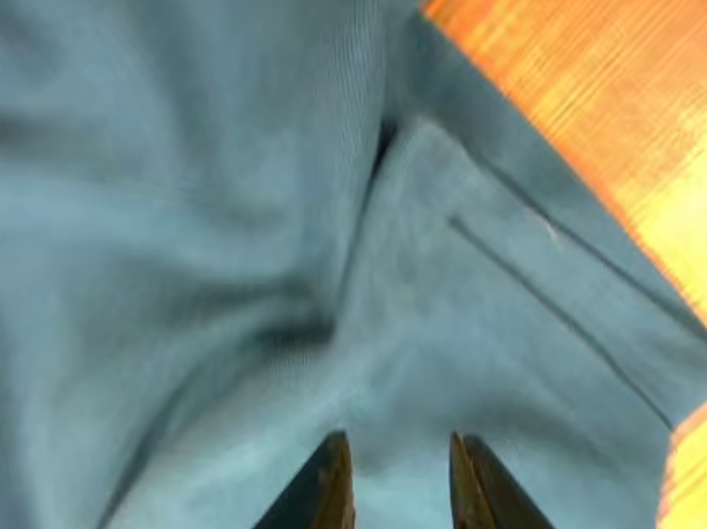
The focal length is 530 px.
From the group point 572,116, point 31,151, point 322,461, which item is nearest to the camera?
point 322,461

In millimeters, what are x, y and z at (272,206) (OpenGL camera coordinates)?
(-25, 18, -169)

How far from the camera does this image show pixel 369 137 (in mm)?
159

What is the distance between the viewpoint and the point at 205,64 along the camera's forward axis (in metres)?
0.161

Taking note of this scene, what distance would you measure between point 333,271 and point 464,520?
103 mm

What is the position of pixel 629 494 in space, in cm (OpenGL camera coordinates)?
(9.9, -8.2, -17.8)

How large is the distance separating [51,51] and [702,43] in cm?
19.0

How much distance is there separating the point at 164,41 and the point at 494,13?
0.315ft

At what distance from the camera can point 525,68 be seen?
0.146 metres

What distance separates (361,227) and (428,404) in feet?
0.218

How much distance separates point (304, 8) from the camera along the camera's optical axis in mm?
152

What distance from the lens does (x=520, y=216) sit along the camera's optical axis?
6.23 inches

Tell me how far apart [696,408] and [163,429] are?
189 millimetres

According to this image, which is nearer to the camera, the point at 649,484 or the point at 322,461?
the point at 322,461

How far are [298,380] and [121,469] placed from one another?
8.4 centimetres

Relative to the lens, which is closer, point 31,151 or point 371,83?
point 371,83

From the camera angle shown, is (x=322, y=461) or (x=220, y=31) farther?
(x=220, y=31)

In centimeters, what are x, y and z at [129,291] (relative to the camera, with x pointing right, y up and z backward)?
(-7.4, -0.9, -18.6)

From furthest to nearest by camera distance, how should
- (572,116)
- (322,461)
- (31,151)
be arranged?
(31,151)
(572,116)
(322,461)

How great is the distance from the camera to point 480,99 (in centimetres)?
15.1

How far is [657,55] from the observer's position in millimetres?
140

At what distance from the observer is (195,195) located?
172mm

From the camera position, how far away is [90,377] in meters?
0.205
